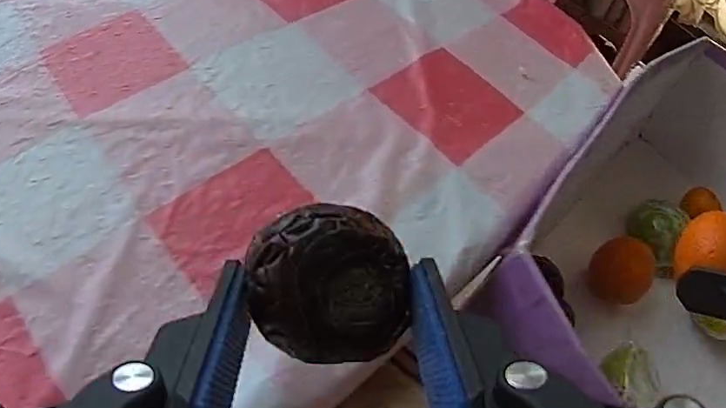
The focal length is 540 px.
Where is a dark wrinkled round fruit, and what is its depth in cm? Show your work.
Position in the image: (329, 284)
Edge pixels: (246, 289), (409, 277)
Apparent size = √((409 - 246)² + (289 - 277)²) = 163 px
True size ≈ 3.6 cm
Distance = focal length · true size / apparent size = 540 · 3.6 / 163 = 11.9 cm
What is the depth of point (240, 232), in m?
0.187
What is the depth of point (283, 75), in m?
0.241
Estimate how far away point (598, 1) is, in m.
1.408
